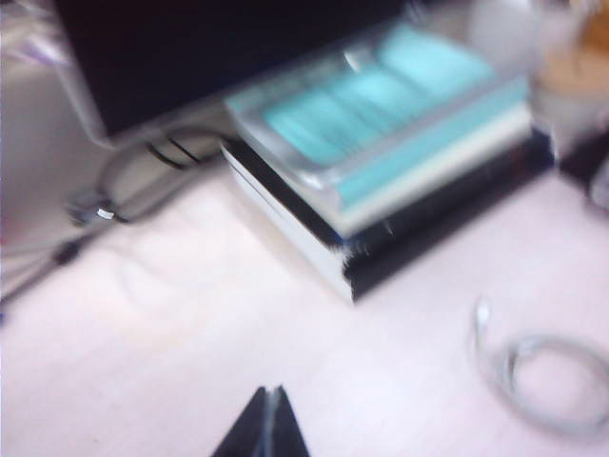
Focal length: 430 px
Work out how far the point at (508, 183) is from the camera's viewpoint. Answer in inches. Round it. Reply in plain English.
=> The point at (508, 183) lies at roughly 17 in from the camera.
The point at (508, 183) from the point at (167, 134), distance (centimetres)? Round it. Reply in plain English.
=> The estimated distance from the point at (167, 134) to the point at (508, 183) is 36 cm.
